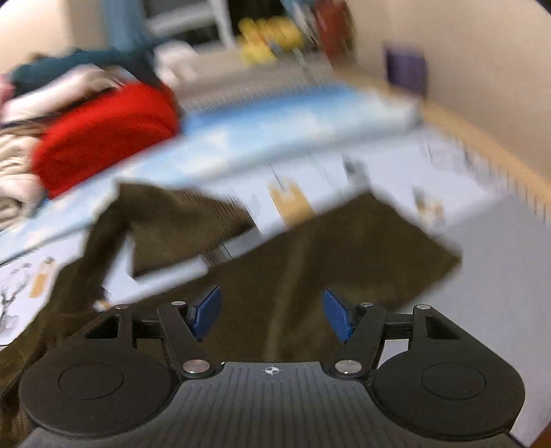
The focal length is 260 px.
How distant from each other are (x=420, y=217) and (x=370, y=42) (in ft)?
4.118

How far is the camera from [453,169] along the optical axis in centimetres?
47.6

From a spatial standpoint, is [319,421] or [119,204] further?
[119,204]

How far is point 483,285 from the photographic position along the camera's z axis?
0.270m

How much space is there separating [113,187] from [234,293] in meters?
0.556

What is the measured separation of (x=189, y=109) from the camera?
115.3cm

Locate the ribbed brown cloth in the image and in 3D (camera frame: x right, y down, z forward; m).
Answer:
(292, 275), at (0.026, 0.058, 0.341)

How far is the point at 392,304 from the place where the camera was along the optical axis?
27.8 cm

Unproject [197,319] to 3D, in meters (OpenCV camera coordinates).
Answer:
(-0.029, 0.033, 0.091)

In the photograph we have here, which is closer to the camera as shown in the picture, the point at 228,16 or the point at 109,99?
the point at 109,99

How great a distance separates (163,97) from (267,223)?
71.9 centimetres

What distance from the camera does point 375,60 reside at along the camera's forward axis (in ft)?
3.712

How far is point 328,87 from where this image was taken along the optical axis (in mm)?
1029

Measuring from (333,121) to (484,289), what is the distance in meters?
0.620

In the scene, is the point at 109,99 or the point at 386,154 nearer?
the point at 386,154

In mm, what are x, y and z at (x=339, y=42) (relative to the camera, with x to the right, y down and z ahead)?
(346, -984, 1048)

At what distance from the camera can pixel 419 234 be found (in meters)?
0.333

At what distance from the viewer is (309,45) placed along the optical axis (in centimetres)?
115.8
